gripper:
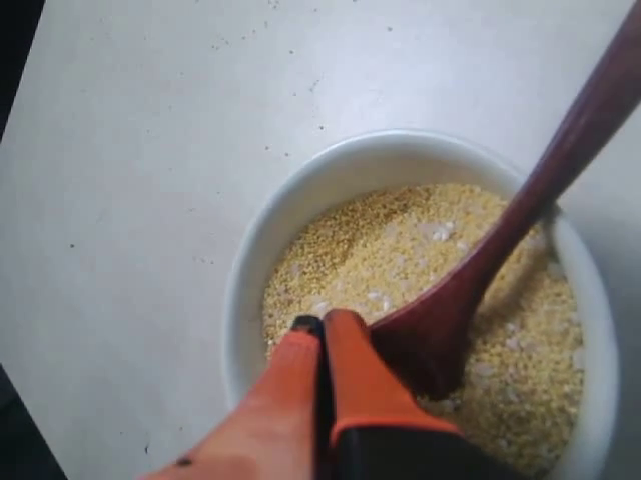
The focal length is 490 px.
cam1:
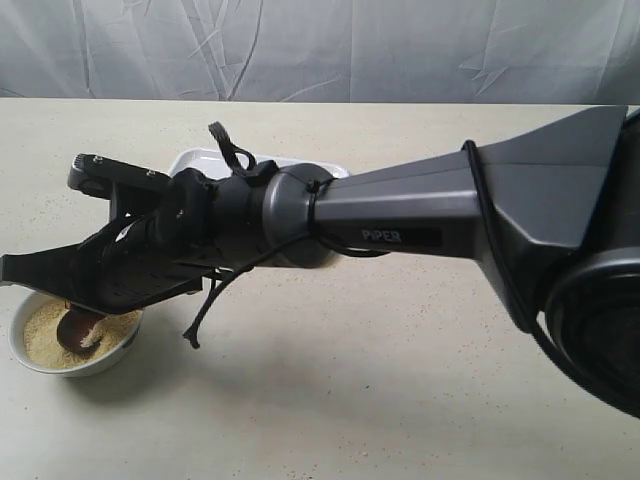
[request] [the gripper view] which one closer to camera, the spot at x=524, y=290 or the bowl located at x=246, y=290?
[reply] spot at x=524, y=290
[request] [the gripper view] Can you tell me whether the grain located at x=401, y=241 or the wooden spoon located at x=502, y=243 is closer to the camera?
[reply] wooden spoon
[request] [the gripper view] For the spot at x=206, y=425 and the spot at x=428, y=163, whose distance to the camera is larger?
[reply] spot at x=206, y=425
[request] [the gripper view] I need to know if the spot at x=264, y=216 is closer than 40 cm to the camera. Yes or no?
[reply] Yes.
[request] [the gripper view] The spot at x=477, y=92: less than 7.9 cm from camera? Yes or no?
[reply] No.
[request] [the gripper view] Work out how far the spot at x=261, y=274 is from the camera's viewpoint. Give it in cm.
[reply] 18.9
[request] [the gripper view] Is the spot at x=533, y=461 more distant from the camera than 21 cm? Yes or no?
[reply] No.
